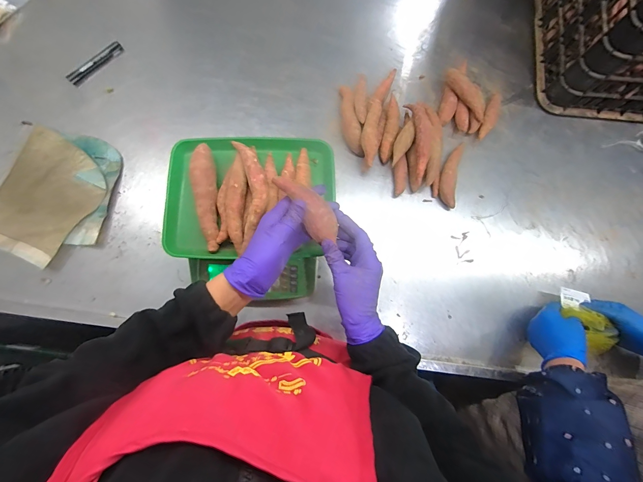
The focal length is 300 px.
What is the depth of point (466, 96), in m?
0.654
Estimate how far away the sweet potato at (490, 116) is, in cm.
68.9
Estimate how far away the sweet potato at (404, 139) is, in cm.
63.1
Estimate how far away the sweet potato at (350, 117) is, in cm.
66.7
